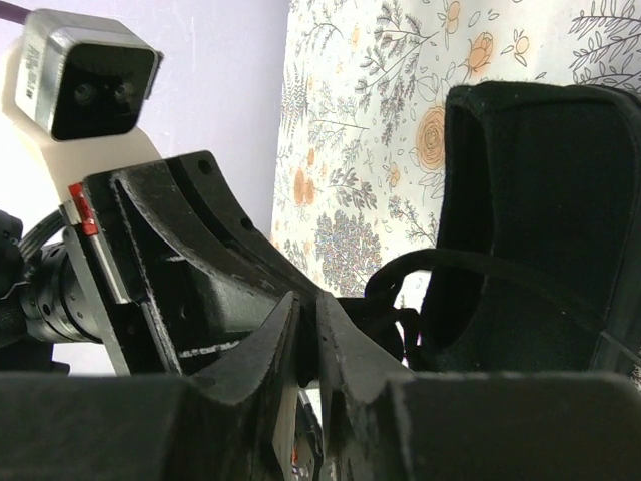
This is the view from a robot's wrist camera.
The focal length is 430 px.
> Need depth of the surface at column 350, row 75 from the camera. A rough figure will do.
Roughly 39cm from the viewpoint.
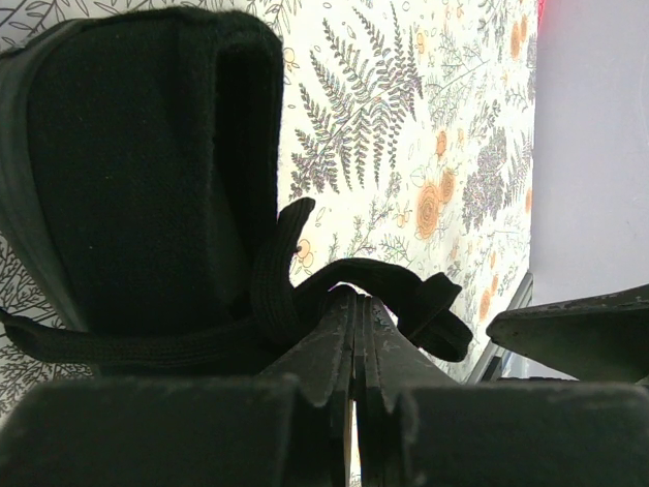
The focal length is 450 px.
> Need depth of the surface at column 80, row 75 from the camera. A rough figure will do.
Roughly 10cm from the viewpoint.
